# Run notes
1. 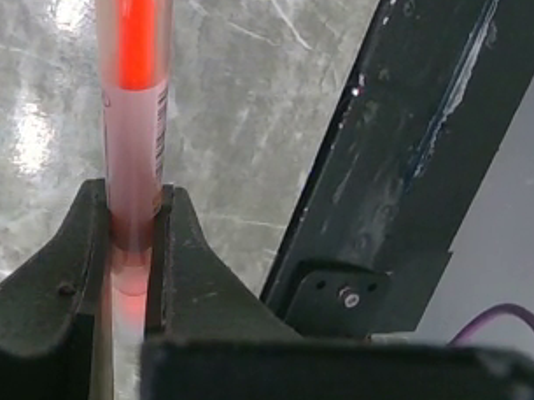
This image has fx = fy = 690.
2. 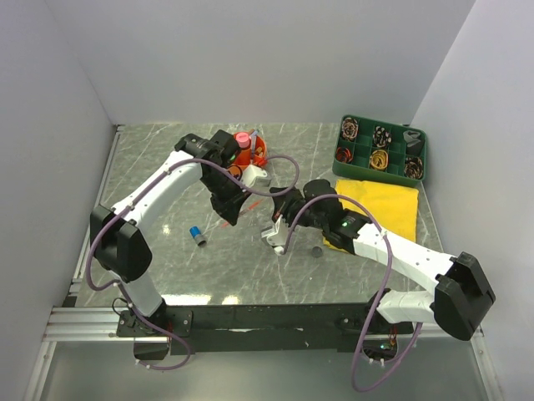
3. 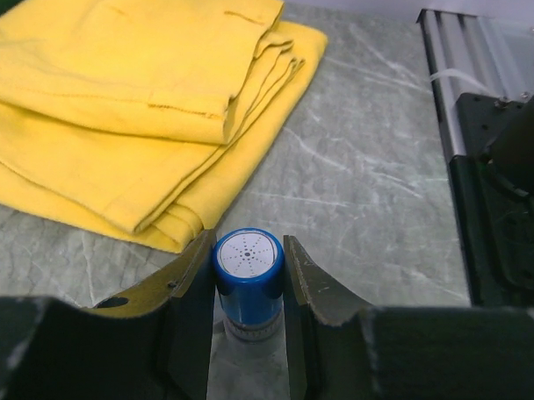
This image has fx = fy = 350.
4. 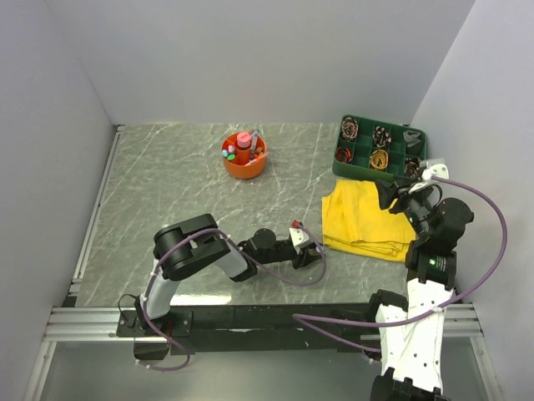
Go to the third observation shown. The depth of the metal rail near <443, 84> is 347 millimeters.
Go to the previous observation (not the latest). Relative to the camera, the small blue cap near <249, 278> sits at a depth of 94 millimeters.
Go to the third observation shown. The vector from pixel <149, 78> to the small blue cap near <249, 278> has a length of 226 millimeters.
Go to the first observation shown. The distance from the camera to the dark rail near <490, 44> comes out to 394 millimeters.
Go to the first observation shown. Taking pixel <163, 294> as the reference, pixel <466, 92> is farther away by 319 millimeters.
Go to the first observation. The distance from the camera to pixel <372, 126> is 392 millimeters.
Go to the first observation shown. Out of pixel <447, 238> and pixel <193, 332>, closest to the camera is pixel <193, 332>.
